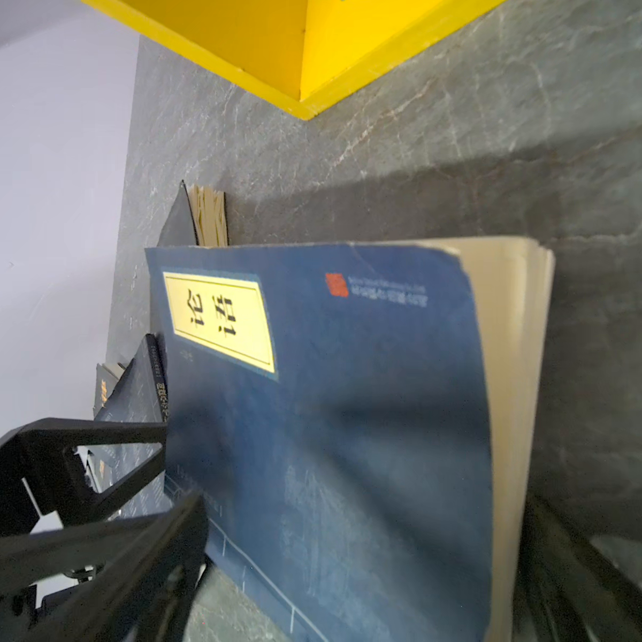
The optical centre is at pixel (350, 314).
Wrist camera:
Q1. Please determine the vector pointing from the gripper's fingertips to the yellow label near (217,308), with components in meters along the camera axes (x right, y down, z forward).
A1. (-0.056, -0.050, 0.051)

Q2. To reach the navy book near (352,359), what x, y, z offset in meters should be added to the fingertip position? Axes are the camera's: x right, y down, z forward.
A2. (-0.001, -0.038, 0.001)

